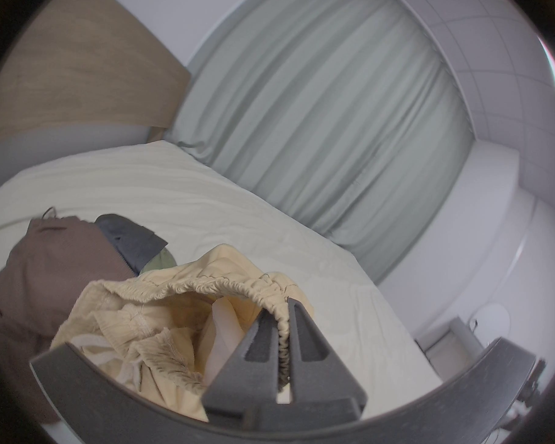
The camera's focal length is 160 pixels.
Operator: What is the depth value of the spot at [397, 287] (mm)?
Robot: 1567
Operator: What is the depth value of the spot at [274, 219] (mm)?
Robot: 971
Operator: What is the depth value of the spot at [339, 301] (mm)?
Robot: 598
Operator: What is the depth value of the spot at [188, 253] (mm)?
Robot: 351
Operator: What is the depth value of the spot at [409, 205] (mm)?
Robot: 1379
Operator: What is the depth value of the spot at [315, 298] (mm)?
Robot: 522
